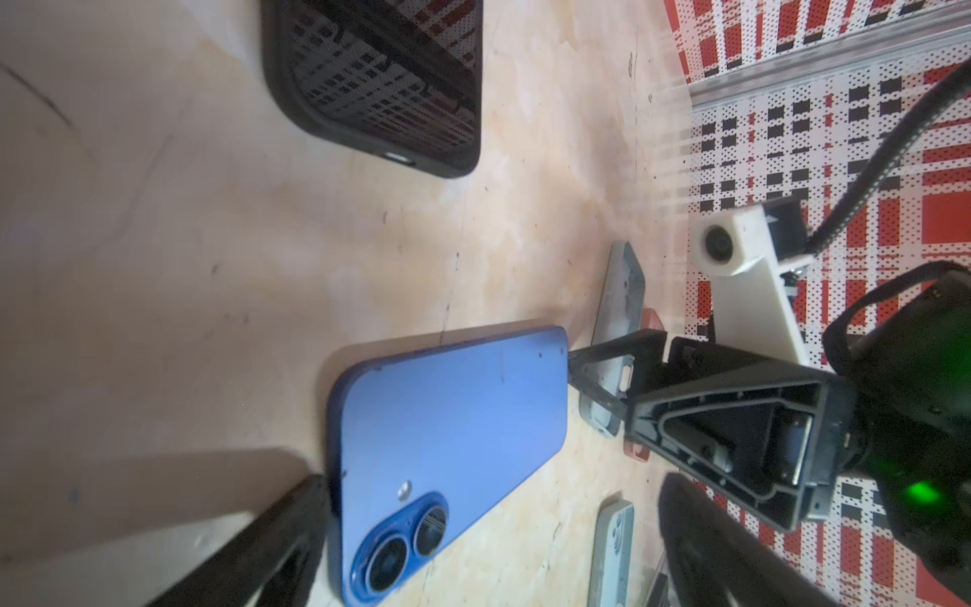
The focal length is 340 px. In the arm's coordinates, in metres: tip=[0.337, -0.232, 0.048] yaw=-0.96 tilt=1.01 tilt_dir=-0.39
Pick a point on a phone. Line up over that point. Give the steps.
Phone: at (372, 68)
Going straight down, the gripper lands at: (409, 464)
Error right in the image ≈ -0.019 m
Error up in the image ≈ 0.113 m
Image right, in the arm's axes = (cos(yaw), sin(yaw)) = (cos(-0.96), sin(-0.96)) = (0.574, -0.819)
Image up, in the arm's axes = (-sin(yaw), cos(yaw)) = (0.819, 0.574)
Move = error right × image right + error up × image up = -0.019 × (0.574, -0.819) + 0.113 × (0.819, 0.574) = (0.082, 0.080) m
Target = tip + move = (0.337, -0.232) + (0.082, 0.080) = (0.419, -0.152) m
Length of the move = √(0.082² + 0.080²) = 0.115 m
Lined up to begin with (within 0.02 m)? 0.115 ≥ 0.02, so no
